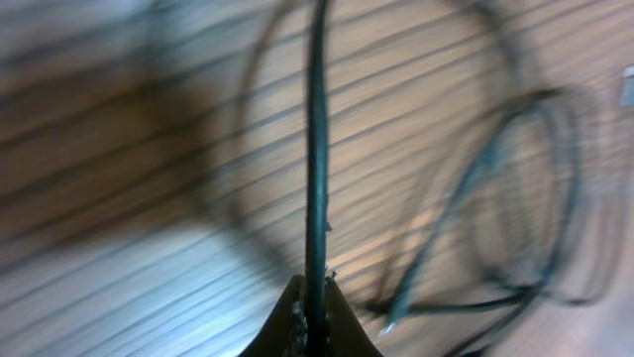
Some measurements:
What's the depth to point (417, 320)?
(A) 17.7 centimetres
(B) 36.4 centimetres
A
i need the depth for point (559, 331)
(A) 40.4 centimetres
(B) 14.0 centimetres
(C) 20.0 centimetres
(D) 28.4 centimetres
D
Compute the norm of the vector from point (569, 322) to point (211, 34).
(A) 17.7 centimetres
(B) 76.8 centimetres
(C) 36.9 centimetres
C
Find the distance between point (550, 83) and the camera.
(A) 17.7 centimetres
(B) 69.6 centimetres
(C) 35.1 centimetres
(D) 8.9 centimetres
A
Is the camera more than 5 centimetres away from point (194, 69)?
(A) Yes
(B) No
A
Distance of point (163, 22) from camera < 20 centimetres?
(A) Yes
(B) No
A
